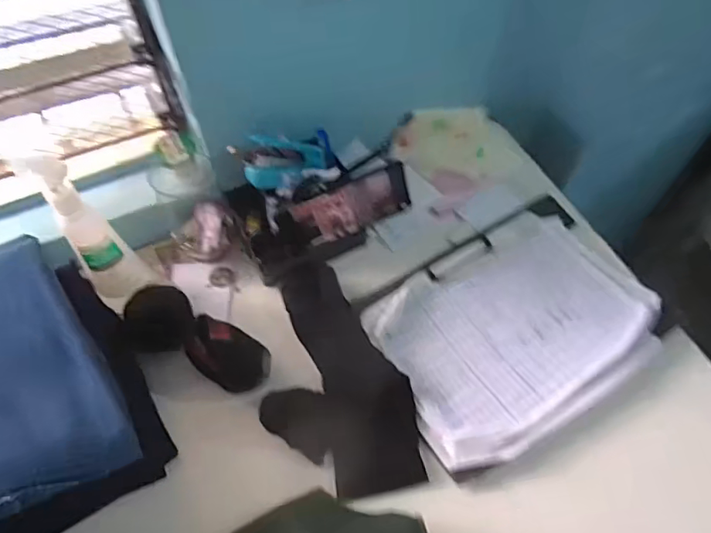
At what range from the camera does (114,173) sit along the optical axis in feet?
2.008

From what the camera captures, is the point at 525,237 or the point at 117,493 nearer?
the point at 117,493

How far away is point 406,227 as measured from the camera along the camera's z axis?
70.4cm

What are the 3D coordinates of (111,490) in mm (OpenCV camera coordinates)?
(-232, 213, 490)

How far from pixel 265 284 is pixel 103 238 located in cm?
19.3

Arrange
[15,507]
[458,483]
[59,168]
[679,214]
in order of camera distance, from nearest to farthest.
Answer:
[15,507] → [59,168] → [458,483] → [679,214]

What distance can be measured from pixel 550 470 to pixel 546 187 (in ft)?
1.227

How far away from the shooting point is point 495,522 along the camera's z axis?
20.12 inches

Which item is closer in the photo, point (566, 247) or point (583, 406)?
point (583, 406)

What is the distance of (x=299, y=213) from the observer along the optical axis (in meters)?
0.622

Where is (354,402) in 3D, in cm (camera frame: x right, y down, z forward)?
(-0.1, 15.3, 57.9)

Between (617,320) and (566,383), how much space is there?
0.100 metres

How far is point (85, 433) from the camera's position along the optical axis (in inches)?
17.60

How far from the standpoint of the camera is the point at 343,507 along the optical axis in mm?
495

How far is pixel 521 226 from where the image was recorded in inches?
27.25

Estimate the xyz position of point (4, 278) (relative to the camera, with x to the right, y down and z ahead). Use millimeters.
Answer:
(-322, 12, 481)

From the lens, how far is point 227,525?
0.548 metres

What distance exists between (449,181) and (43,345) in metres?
0.518

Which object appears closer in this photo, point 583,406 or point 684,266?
point 583,406

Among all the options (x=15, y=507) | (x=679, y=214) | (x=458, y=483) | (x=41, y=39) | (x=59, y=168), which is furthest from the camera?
(x=679, y=214)

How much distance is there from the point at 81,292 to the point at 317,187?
0.281m

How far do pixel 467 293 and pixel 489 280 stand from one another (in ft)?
0.115

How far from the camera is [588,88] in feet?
2.655
